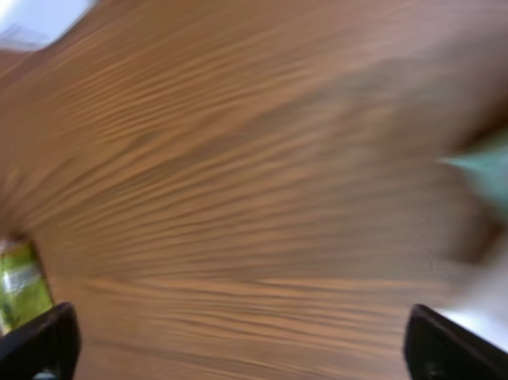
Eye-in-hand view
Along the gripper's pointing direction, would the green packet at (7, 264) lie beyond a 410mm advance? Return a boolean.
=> false
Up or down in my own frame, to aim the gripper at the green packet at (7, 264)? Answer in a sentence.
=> Shift down.
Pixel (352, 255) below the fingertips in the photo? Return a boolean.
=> False.
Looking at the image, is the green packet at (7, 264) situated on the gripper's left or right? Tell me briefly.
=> Left, judging by the image.
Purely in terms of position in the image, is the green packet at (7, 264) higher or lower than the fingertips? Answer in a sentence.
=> The green packet at (7, 264) is higher in the image.
